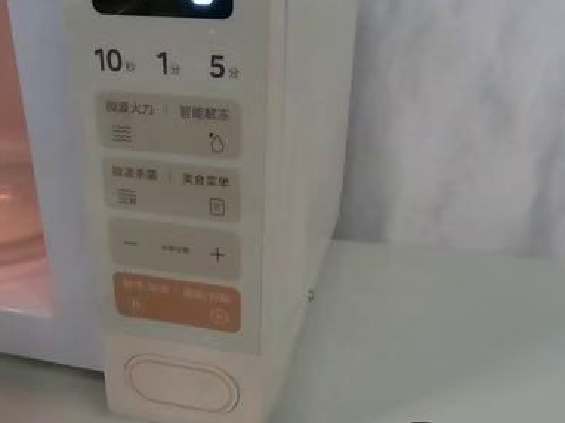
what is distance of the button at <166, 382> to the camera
Somewhere near 27.8cm.
